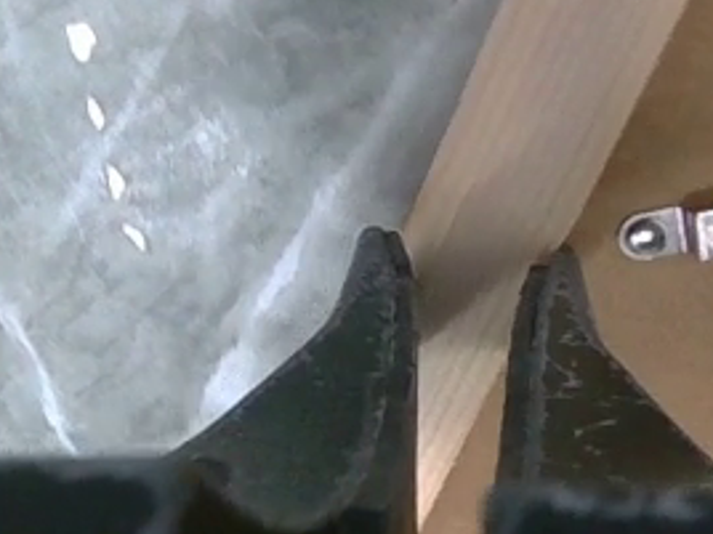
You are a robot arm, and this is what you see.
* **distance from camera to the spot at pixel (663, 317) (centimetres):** 16
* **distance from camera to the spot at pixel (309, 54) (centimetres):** 15
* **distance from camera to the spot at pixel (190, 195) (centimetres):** 16
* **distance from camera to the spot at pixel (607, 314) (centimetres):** 16
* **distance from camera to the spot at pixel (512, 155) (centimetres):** 14
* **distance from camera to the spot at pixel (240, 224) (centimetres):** 16
